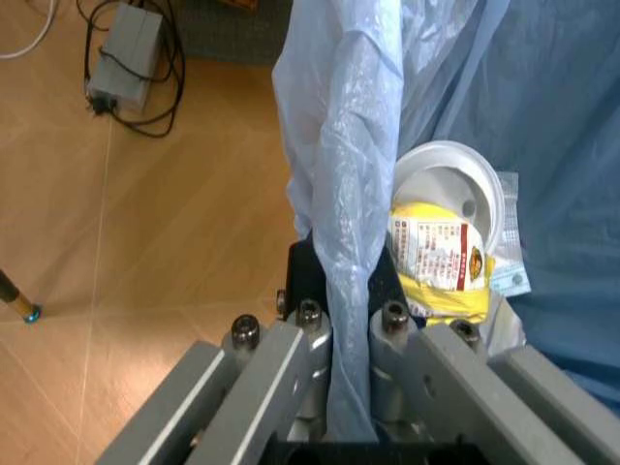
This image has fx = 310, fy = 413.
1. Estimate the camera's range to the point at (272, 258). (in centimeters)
89.5 cm
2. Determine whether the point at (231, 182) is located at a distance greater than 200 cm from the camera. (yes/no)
no
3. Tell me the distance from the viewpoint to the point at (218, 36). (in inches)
39.2 in
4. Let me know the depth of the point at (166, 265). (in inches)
32.7 in
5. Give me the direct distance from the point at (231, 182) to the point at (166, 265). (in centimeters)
25.2 cm
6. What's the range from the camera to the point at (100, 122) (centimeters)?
90.1 cm
